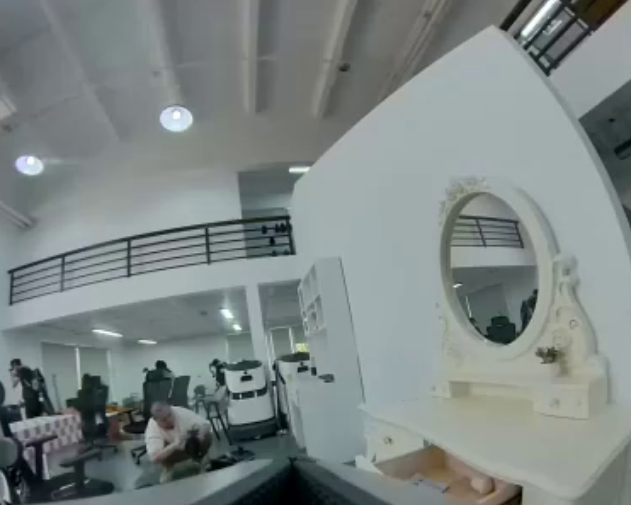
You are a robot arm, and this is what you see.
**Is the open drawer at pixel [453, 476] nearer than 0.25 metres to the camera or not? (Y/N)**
N.

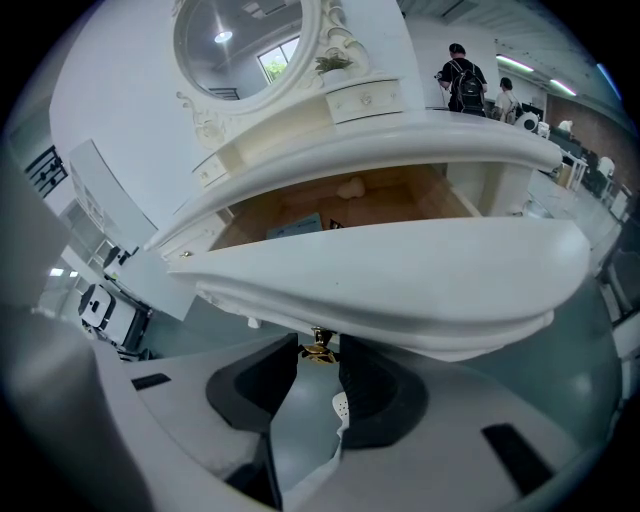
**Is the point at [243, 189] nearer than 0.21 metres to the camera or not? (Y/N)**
Y.

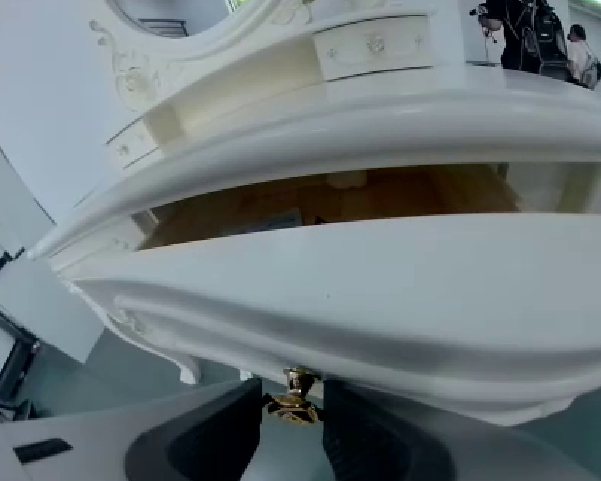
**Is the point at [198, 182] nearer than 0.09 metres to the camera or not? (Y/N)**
N.

